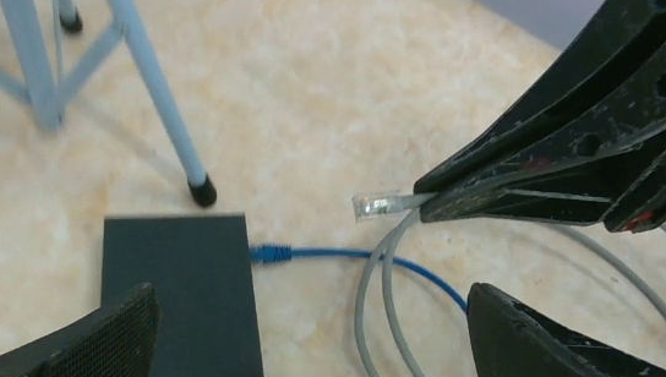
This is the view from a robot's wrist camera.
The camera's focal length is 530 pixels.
Query: is the spot at (174,131) more distant from the lens than the spot at (331,145)
Yes or no?
Result: no
Query: Order the spot at (517,146) and the spot at (82,332) by distance to the camera: which is closest?
Result: the spot at (82,332)
Query: What is the distance between the camera and the spot at (69,17)?
Result: 485 millimetres
Query: Is the spot at (421,332) more remote from the camera than the spot at (233,94)? Yes or no?
Result: no
Query: I'd like to know the distance between the spot at (174,131) and the spot at (233,94).
Result: 150 millimetres
Query: Please estimate how far the spot at (82,332) lies from the spot at (421,332).
Result: 328 millimetres
